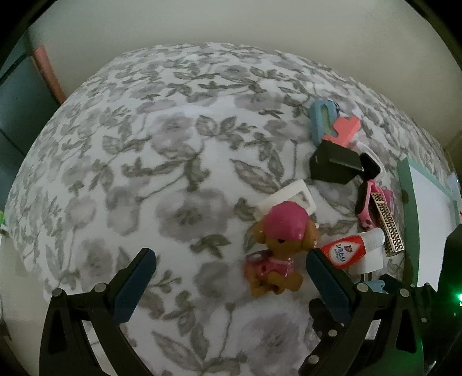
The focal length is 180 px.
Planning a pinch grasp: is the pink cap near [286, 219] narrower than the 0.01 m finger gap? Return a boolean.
false
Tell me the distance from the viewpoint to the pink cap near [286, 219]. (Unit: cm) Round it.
That's 11 cm.
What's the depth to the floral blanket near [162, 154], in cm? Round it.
Around 20 cm.
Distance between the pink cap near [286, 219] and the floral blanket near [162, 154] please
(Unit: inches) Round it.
Just about 6 in.
